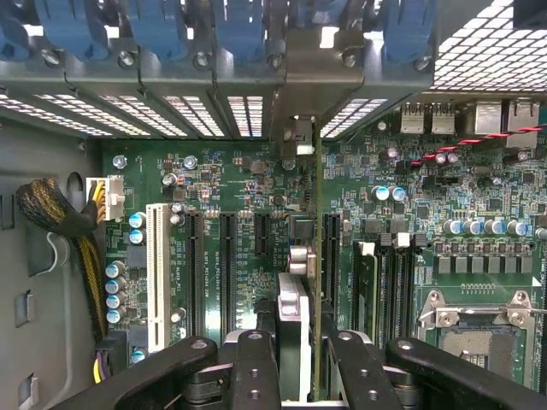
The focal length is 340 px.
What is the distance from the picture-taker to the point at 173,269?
8.04 inches

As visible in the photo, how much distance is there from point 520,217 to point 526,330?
74mm

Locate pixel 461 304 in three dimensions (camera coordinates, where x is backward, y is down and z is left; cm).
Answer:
(-21.2, 6.1, -12.0)

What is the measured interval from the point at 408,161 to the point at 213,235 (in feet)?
0.40

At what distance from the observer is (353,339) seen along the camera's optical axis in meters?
0.11

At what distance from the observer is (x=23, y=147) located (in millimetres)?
143

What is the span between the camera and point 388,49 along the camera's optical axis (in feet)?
0.28

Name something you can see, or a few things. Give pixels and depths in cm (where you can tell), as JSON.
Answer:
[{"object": "green motherboard", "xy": [249, 197], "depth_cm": 20.4}, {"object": "gpu", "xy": [318, 255]}, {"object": "CPU socket", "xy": [479, 334], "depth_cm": 21.1}]

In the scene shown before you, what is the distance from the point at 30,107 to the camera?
11.3 centimetres

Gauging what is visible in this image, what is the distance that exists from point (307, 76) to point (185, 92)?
0.125 ft

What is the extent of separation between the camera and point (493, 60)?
129 millimetres

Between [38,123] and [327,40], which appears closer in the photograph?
[327,40]

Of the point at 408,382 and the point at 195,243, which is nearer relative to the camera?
the point at 408,382

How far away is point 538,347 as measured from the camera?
0.705 ft

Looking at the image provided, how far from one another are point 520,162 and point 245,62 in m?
0.20

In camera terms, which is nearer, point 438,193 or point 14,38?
point 14,38

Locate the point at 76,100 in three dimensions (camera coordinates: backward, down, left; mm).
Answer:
(-110, -36, 65)

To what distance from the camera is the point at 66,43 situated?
82mm
